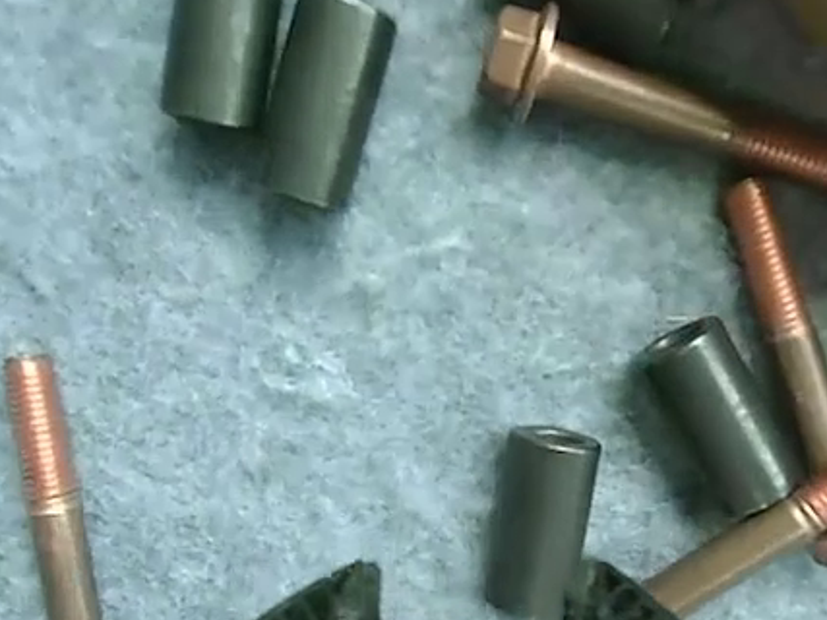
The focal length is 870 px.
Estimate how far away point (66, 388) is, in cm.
17.3
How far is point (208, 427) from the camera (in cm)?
17.4
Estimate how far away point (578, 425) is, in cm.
17.4
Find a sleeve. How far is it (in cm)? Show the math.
Location: (541, 520)
Endpoints: (491, 515), (586, 532)
Size in pixels = √((586 − 491)² + (532 − 515)²) = 97 px
True size ≈ 1.8 cm
Depth = focal length × true size / size in pixels = 870 × 1.8 / 97 = 16.1 cm
